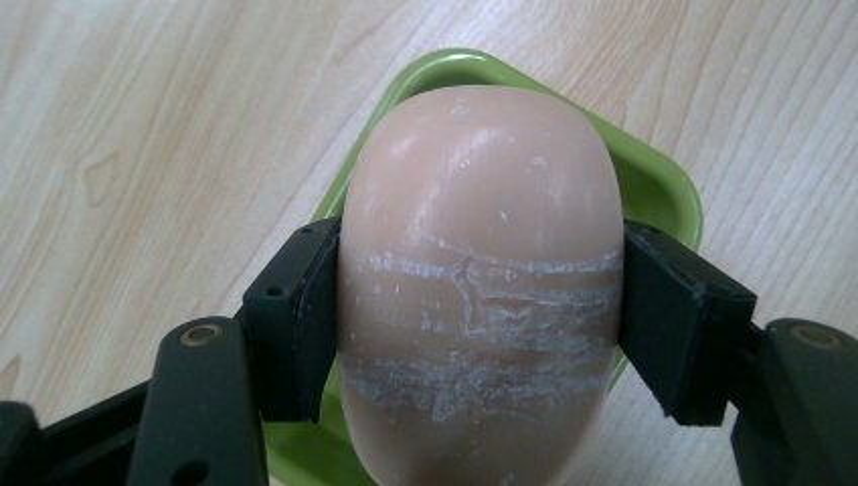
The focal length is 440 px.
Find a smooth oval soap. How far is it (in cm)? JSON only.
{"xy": [480, 268], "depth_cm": 6.8}
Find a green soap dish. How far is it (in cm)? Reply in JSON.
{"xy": [310, 452], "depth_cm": 12.9}
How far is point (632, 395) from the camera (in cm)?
14.9
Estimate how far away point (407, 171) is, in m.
0.072
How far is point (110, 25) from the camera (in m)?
0.157
